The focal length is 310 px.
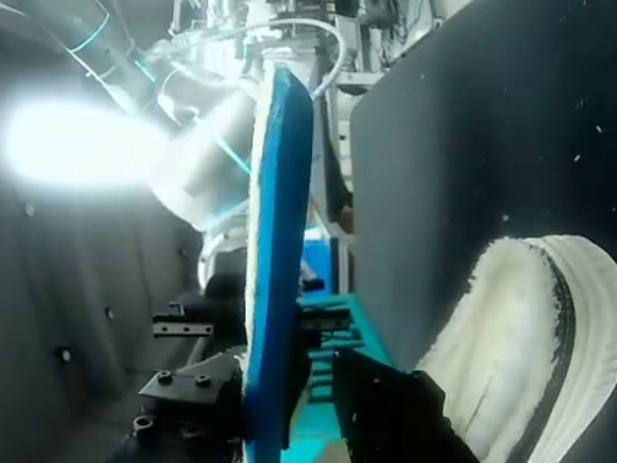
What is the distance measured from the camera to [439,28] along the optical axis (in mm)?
191

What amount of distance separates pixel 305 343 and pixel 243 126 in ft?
0.737

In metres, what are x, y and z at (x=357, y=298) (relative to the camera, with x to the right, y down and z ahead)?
(0.101, 0.136, 0.608)

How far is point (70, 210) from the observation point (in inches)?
96.10

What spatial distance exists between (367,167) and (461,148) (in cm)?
29.3

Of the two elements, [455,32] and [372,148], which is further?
[372,148]

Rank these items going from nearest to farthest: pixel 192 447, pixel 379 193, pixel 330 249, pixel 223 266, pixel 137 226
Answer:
pixel 192 447, pixel 223 266, pixel 379 193, pixel 330 249, pixel 137 226

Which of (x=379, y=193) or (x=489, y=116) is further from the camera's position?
(x=379, y=193)

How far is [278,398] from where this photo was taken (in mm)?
76

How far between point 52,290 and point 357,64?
12.336 ft

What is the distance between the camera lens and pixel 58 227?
2.270 meters

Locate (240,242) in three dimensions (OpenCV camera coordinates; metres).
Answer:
(-0.062, 0.010, 0.276)

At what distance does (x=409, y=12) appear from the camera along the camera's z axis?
1.416 meters

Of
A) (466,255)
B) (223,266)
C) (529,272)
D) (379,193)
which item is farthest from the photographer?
(379,193)

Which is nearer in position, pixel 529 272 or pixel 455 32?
pixel 529 272

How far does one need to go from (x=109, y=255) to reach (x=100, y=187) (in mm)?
830

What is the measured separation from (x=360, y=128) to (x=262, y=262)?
1.625 ft

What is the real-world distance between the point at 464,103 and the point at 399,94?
5.36 inches

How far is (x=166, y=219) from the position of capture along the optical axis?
4.716 meters

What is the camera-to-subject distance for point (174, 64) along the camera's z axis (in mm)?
441

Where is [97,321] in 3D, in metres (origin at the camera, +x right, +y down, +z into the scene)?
(-2.413, 1.030, 2.789)

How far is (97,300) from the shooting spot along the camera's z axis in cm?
283.0

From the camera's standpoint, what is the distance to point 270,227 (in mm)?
60
